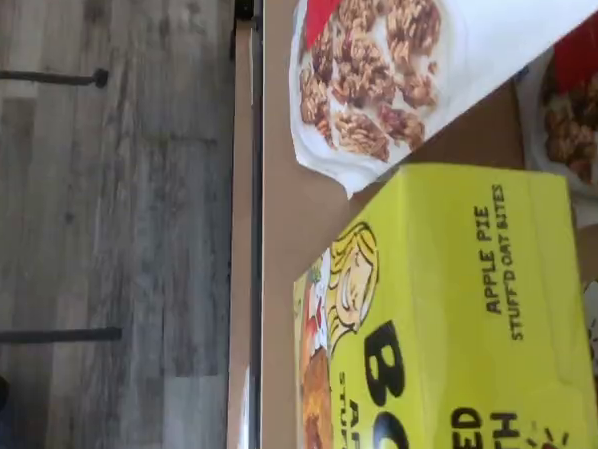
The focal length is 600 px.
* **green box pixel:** (459, 318)
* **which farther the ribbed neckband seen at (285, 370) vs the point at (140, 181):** not in this picture
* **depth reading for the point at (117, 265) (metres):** 1.012
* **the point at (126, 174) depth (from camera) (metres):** 1.065
